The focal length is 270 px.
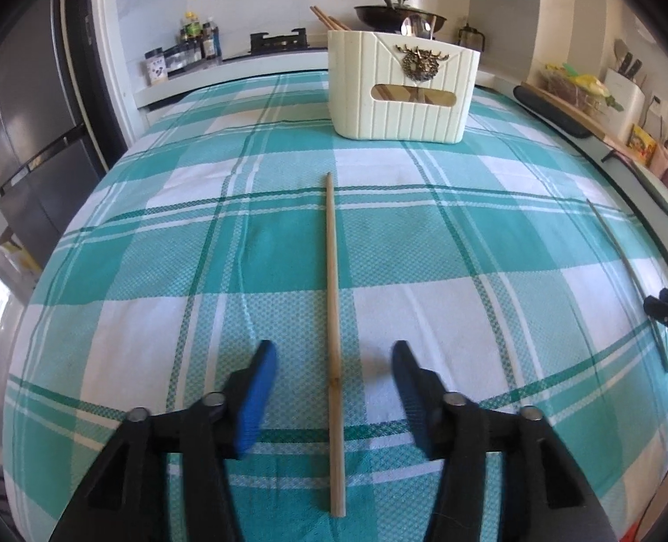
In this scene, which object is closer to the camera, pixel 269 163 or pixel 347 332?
pixel 347 332

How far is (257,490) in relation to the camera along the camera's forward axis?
0.281 feet

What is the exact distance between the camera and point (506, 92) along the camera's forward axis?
52.5cm

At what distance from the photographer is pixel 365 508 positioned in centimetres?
8.2

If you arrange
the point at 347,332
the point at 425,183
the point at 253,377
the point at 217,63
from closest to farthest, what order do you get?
the point at 253,377 → the point at 347,332 → the point at 425,183 → the point at 217,63

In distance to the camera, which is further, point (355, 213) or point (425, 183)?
point (425, 183)

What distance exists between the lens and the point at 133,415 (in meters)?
0.060

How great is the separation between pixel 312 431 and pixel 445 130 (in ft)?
1.042

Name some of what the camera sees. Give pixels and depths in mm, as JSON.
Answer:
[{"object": "cream ribbed utensil holder", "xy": [400, 105], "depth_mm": 243}, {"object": "brass deer-head badge", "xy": [417, 63], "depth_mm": 202}, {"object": "wooden chopstick", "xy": [333, 294], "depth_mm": 148}, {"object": "checked teal-and-white tablecloth", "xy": [158, 260], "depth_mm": 169}]

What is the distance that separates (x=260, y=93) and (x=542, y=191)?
1.640 feet

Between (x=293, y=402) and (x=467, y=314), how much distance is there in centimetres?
10.5

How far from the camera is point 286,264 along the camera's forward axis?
0.165 m

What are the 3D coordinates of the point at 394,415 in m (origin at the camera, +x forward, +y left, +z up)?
(0.109, -0.028, -0.066)

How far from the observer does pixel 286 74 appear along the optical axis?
53.8 cm

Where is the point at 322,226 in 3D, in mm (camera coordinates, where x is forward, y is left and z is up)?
(186, 8, 30)

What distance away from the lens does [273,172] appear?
0.762 ft

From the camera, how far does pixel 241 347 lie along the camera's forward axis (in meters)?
0.131

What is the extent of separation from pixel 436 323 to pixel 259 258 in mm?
113
